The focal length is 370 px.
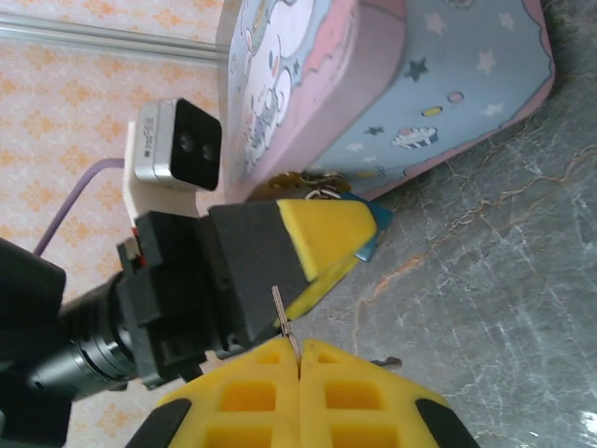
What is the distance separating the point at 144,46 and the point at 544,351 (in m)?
0.882

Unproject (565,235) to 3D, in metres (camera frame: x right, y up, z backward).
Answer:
(0.089, -0.005, -0.122)

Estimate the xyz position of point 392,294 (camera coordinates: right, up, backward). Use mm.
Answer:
(53, -43, -216)

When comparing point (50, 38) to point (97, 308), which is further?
point (50, 38)

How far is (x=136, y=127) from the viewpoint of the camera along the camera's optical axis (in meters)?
0.176

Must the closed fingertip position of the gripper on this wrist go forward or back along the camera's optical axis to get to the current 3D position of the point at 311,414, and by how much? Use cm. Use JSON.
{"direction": "back", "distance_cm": 3.4}

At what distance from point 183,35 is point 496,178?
2.701ft

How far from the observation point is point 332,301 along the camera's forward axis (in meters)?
0.291

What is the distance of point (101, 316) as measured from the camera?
0.172m

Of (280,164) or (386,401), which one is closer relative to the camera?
(386,401)

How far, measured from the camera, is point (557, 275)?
0.125m

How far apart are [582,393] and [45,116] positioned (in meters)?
0.880

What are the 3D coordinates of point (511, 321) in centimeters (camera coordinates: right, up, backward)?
(8.2, -4.0, -14.2)

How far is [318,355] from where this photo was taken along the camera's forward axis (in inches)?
3.23

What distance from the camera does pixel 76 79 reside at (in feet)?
2.427

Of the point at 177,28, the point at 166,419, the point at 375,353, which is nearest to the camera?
the point at 166,419

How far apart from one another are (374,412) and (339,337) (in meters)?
0.231

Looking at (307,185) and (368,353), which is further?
(368,353)

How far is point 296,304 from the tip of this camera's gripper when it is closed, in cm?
5.9

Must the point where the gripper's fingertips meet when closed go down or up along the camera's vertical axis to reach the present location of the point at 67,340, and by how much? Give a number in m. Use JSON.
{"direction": "down", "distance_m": 0.023}

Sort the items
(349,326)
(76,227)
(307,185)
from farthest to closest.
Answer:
(76,227), (349,326), (307,185)

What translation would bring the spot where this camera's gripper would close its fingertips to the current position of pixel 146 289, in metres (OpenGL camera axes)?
(-0.060, 0.009, -0.047)

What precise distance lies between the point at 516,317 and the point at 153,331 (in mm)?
141

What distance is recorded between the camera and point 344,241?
149 millimetres

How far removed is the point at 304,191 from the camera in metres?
0.175

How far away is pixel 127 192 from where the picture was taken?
0.576 ft
